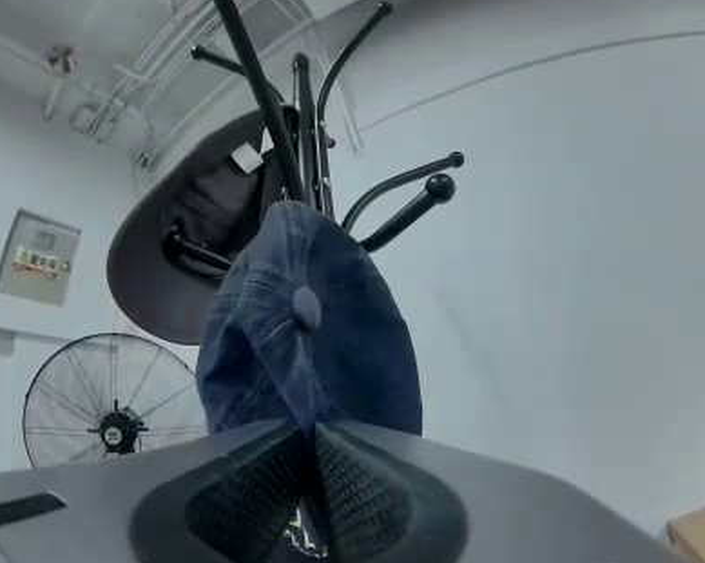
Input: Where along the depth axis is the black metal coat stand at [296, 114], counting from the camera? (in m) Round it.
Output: 0.33 meters
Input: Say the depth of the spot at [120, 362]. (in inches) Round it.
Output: 35 inches
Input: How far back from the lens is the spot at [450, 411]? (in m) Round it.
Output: 0.69 meters
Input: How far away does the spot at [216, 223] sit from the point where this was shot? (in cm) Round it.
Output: 28 centimeters
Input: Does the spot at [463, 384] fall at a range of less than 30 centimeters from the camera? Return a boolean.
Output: False
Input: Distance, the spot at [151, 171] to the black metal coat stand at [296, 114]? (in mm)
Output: 2621 millimeters
